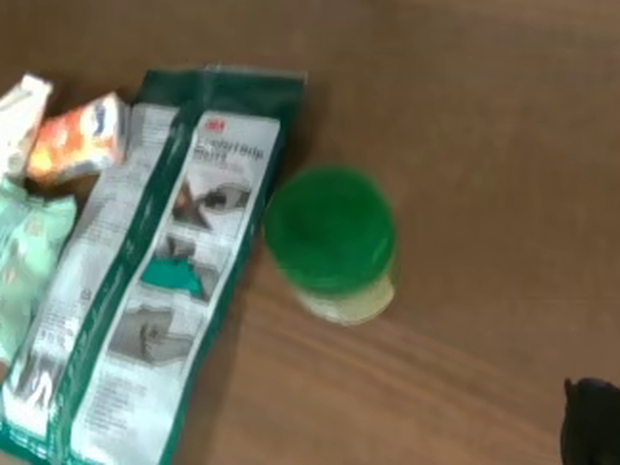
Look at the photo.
What's the left-right and up-down distance between where the gripper is pointing and the teal packet at 85,416? Answer in a sentence.
You'd go 9.7 centimeters to the left and 21.3 centimeters down.

How far am I from the smooth green lid, measured at the fingertips? Answer in a sentence.
The gap is 22.5 centimeters.

Along the direction of approach, how far does the teal packet at 85,416 lie ahead of the tips? Tell me briefly.
Around 21.0 centimeters to go.

